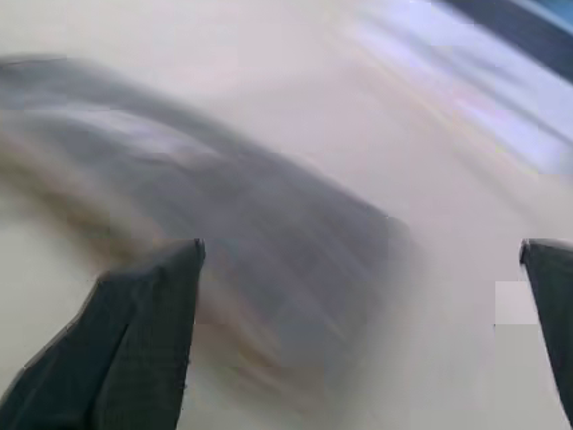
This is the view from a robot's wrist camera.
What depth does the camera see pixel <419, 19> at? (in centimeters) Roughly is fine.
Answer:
33 centimeters
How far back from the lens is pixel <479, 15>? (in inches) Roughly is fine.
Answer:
13 inches
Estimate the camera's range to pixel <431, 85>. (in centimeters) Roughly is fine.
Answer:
35 centimeters
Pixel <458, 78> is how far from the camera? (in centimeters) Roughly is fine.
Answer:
33 centimeters
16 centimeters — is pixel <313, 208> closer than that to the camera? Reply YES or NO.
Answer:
NO
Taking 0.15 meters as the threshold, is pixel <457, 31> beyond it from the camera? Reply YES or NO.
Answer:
YES
